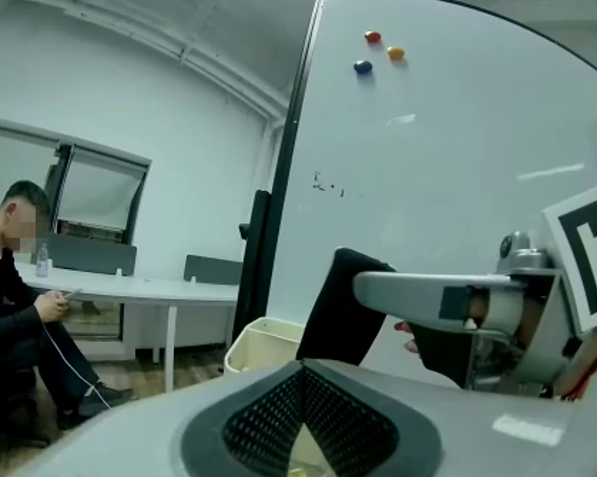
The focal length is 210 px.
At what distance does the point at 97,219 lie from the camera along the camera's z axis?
149.1cm

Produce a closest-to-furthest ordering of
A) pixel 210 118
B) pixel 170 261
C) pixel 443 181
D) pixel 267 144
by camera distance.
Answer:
pixel 443 181 → pixel 170 261 → pixel 210 118 → pixel 267 144

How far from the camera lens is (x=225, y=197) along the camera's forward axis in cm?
223.6

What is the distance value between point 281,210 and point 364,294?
180mm

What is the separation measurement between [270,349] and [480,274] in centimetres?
26.9

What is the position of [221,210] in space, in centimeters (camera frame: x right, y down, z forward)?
(-80.9, -31.1, 220.0)

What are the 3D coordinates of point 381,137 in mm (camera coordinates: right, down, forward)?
(112, -140, 275)

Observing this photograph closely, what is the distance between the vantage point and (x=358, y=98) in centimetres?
29.2

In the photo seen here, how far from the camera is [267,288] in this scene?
0.898 ft

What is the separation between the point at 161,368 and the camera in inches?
57.38

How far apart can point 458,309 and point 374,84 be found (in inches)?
13.29

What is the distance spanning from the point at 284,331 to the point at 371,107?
335 millimetres

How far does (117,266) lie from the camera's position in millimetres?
1415

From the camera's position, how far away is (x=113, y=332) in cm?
152.8

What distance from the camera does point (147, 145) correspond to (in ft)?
5.358

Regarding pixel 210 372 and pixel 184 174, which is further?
pixel 184 174

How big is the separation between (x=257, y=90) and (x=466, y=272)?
263.8cm

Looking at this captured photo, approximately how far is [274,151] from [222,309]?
1.980 m

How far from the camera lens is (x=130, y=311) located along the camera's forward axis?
150.9cm

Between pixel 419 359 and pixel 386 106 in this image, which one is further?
pixel 386 106

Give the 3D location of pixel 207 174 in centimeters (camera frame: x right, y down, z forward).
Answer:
(-92.2, -66.8, 207.5)

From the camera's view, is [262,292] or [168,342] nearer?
[262,292]

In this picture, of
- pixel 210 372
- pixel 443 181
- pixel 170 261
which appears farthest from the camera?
pixel 170 261
